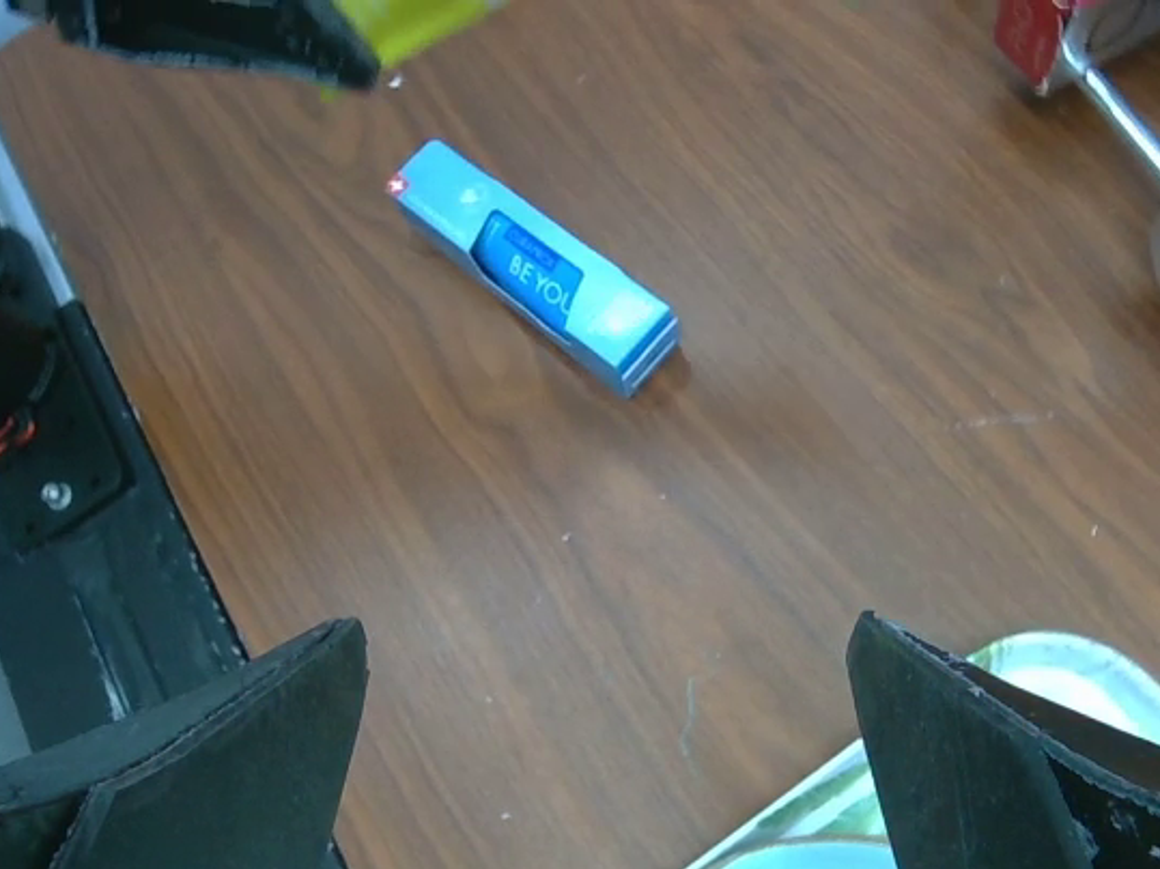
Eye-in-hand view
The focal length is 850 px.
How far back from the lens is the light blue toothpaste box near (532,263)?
39.4 centimeters.
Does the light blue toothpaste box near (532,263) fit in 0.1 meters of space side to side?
Yes.
